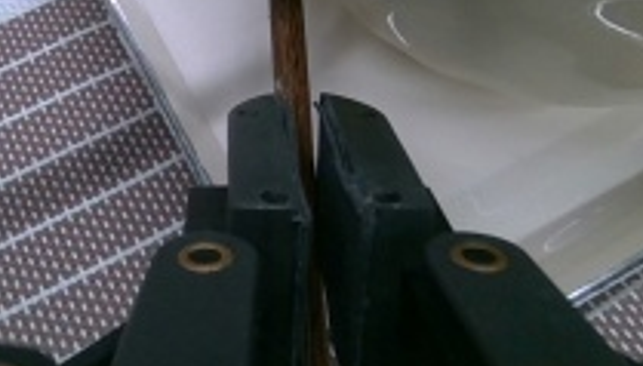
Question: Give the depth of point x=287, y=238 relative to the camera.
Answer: As far as I can tell, point x=287, y=238 is 0.075 m from the camera.

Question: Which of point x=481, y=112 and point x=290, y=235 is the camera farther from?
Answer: Depth comparison of point x=481, y=112 and point x=290, y=235: the farther is point x=481, y=112.

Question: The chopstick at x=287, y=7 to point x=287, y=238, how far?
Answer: The direct distance between the chopstick at x=287, y=7 and point x=287, y=238 works out to 0.061 m.

